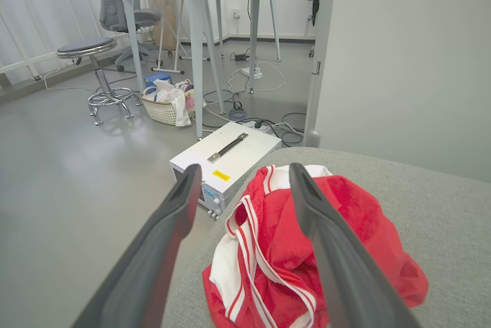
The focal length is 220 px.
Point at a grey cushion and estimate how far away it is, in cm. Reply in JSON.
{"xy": [93, 42], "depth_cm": 121.0}
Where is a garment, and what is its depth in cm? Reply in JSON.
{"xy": [263, 254], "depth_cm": 21.3}
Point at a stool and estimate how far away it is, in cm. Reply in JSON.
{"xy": [111, 96], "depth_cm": 143.1}
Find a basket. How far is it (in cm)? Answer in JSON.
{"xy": [160, 110], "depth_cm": 126.0}
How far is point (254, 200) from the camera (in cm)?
25.8
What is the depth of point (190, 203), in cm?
8.4
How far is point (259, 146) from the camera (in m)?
0.798
